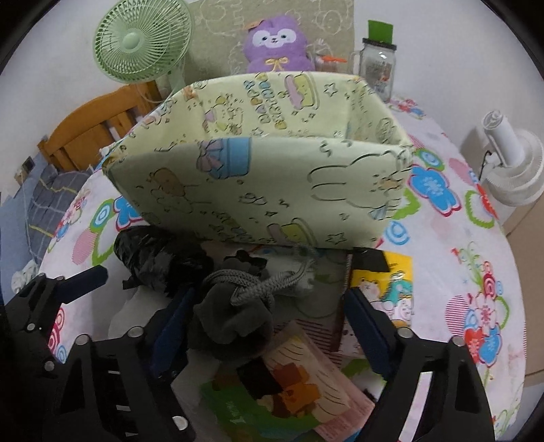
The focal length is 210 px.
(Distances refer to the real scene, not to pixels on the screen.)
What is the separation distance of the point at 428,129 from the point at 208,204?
0.398 m

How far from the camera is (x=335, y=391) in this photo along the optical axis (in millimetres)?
77

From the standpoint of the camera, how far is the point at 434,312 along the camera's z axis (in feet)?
0.392

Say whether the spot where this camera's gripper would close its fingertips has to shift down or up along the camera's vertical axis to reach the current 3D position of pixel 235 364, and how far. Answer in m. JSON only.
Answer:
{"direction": "down", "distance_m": 0.035}

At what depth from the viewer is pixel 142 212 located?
0.144 meters

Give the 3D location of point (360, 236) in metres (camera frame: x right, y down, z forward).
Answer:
(0.062, 0.002, 0.134)

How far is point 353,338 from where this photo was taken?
0.103 meters

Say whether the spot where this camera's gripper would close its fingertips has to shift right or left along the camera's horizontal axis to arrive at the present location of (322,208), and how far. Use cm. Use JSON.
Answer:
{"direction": "right", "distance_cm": 2.9}

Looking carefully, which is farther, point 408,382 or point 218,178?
point 218,178

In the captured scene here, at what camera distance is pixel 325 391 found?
78mm

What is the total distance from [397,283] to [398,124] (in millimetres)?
98

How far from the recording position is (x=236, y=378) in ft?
0.302

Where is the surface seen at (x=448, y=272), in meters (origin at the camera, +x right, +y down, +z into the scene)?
(0.158, 0.035, 0.134)

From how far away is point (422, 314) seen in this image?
121 mm

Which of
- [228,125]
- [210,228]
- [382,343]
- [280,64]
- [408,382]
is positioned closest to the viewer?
[408,382]

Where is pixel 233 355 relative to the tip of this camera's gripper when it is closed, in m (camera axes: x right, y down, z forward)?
(-0.021, 0.030, -0.031)

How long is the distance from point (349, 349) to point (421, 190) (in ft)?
0.622

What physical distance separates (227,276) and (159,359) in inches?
2.22

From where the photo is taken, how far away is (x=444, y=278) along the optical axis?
5.21 inches

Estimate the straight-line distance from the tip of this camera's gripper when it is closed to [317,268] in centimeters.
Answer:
4.4

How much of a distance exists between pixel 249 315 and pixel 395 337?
0.068 meters

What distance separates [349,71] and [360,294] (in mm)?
500

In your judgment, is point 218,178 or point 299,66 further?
point 299,66

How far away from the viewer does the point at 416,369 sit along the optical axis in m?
0.045

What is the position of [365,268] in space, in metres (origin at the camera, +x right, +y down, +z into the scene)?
(0.063, 0.024, 0.127)

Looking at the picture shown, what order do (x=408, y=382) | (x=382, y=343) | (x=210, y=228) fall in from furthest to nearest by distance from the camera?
(x=210, y=228) → (x=382, y=343) → (x=408, y=382)

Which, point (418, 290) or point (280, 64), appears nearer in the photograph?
point (418, 290)
